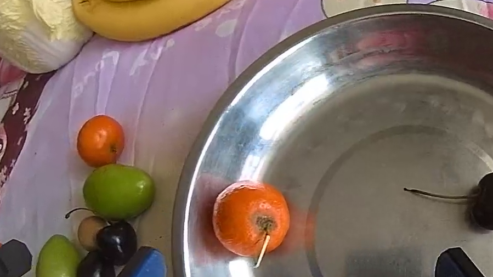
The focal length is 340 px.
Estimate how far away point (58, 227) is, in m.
0.207
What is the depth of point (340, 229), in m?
0.168
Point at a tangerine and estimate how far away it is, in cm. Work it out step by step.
Location: (250, 214)
Endpoints: (213, 219), (289, 219)
Size in the image = 289 − 213 = 76 px
Actual size ≈ 3.6 cm
Distance = focal length × actual size ÷ size in the image = 340 × 3.6 ÷ 76 = 16.1 cm
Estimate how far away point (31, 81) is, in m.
0.285
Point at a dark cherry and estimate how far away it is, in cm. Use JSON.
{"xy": [94, 271], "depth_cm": 16.9}
